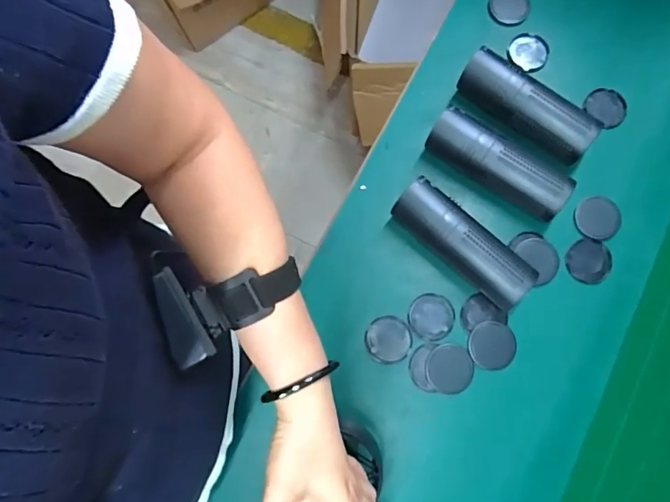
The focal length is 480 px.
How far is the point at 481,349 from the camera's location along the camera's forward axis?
1.664 ft

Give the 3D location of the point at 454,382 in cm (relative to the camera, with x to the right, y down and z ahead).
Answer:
(12.8, 14.1, 50.2)

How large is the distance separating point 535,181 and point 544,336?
16.7 centimetres

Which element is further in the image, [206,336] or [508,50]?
[508,50]

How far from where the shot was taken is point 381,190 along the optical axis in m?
0.548

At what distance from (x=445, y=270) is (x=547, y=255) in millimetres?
115

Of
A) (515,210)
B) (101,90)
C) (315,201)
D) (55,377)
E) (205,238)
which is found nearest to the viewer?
(55,377)

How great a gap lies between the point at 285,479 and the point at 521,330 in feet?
1.013

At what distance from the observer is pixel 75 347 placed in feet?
0.608

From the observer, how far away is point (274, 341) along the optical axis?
1.094ft

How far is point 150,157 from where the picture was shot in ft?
0.958

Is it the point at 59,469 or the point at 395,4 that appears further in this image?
the point at 395,4

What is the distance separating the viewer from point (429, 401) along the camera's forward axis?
50.5 centimetres

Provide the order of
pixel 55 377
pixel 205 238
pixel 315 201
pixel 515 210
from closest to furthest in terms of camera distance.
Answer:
pixel 55 377, pixel 205 238, pixel 515 210, pixel 315 201

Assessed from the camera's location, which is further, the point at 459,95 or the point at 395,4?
the point at 395,4

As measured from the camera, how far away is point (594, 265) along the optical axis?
51.8 centimetres

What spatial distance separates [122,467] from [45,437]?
134 mm

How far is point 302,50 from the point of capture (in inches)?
55.33

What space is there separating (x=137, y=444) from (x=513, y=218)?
42.8 cm

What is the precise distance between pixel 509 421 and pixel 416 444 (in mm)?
102

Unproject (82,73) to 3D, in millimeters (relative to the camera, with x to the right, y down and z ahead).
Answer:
(-104, -74, 206)

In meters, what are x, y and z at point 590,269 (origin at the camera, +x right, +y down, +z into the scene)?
(0.289, 0.021, 0.519)

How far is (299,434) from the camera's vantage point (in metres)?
0.329
